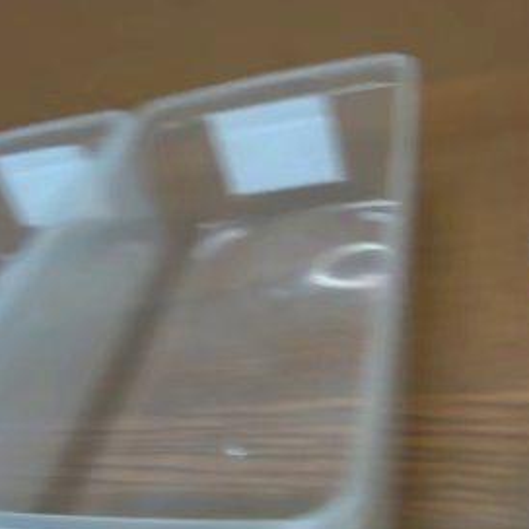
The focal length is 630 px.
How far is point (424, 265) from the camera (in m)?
0.382
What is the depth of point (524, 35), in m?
0.542
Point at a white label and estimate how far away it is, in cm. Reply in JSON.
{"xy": [275, 139], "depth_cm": 42.8}
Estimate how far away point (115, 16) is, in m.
0.577
